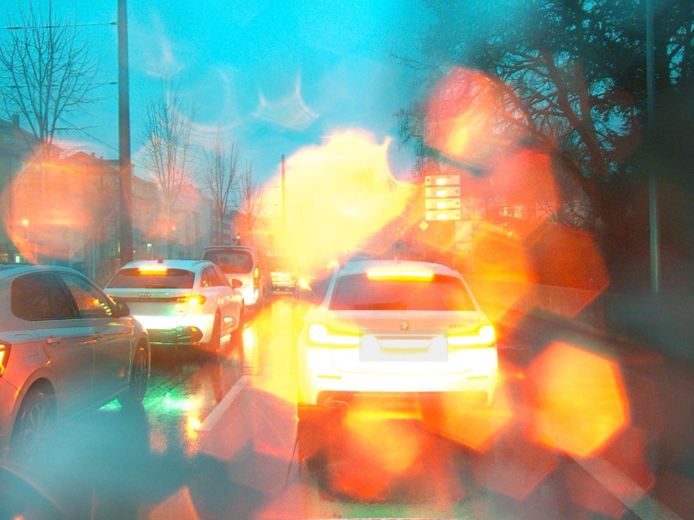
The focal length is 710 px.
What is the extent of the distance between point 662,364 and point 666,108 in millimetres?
5864

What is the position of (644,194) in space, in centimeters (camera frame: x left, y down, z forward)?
(-602, -126, 1423)

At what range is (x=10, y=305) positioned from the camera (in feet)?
15.7

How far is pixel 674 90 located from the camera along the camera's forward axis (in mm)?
13145

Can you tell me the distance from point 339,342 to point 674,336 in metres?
6.45

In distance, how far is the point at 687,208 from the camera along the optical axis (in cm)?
1387

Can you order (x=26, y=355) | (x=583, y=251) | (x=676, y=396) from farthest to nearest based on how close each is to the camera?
(x=583, y=251)
(x=676, y=396)
(x=26, y=355)

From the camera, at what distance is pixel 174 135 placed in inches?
926

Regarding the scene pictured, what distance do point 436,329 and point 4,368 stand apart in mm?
3206

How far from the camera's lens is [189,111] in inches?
923

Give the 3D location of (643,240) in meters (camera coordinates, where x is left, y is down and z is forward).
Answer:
(-6.12, -0.38, 14.54)

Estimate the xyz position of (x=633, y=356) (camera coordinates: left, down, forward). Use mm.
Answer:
(-4690, 1502, 11542)

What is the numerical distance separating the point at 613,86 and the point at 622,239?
3562 mm

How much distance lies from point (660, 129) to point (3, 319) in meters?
13.0

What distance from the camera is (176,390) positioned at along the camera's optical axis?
10.4 meters

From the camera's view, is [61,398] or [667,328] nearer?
[61,398]

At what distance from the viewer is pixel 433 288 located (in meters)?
5.90

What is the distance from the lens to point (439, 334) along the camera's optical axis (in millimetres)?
5890

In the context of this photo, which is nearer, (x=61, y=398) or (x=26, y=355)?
(x=26, y=355)

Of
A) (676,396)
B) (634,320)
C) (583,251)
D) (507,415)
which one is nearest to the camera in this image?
(507,415)

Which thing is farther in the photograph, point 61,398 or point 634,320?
point 634,320

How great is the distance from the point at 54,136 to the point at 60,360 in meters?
10.1

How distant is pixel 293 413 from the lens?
576 centimetres
